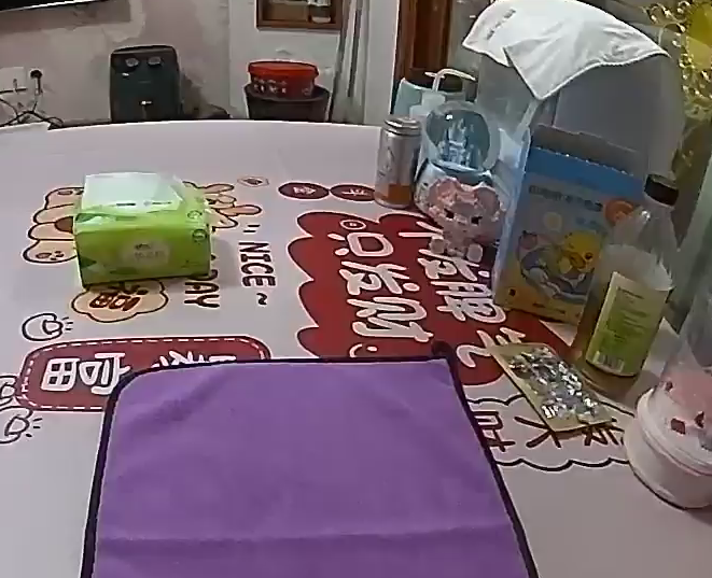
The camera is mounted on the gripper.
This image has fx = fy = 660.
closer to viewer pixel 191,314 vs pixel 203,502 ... Pixel 203,502
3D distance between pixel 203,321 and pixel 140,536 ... 25.3cm
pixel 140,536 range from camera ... 38.1cm
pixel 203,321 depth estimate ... 60.1cm
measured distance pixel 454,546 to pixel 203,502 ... 17.2cm
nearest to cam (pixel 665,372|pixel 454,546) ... Pixel 454,546
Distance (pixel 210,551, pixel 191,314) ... 27.3cm
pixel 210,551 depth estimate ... 38.0cm
